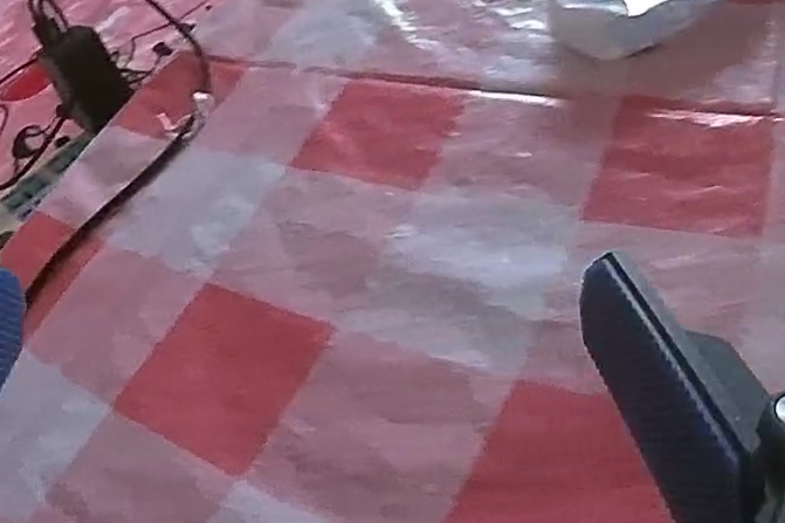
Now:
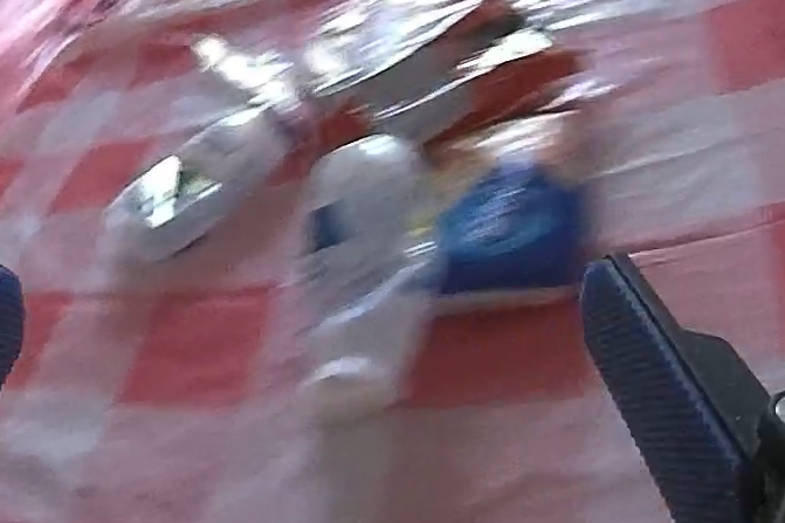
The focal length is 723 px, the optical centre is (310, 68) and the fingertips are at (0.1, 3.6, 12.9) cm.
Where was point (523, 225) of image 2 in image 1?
out of view
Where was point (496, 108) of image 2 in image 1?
out of view
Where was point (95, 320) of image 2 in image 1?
[523, 116]
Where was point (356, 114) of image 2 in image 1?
out of view
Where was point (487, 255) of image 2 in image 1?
out of view
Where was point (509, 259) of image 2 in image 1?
out of view
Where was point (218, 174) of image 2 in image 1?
out of view
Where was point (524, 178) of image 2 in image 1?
out of view
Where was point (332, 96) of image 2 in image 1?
out of view
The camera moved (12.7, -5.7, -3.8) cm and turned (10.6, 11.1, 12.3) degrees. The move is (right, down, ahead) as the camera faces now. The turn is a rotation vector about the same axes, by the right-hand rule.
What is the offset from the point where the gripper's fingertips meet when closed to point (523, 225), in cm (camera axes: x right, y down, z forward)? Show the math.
Same point in image 1: out of view, so can't triangulate
Depth by eye: about 21.2 cm
Right of the camera: about 6.5 cm
Down from the camera: about 4.8 cm
From the fingertips = (right, down, depth) - fingertips = (6.5, 4.8, 21.2) - (0.1, 3.6, 12.9) = (6.4, 1.2, 8.3) cm
Would the fingertips close on that exact spot? no
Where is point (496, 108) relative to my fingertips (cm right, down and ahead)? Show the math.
Same point in image 1: out of view, so can't triangulate
Depth by eye: about 26.5 cm
Right of the camera: about 7.0 cm
Down from the camera: about 1.5 cm
From the fingertips = (right, down, depth) - fingertips = (7.0, 1.5, 26.5) - (0.1, 3.6, 12.9) = (6.9, -2.1, 13.6) cm
Would the fingertips close on that exact spot? no
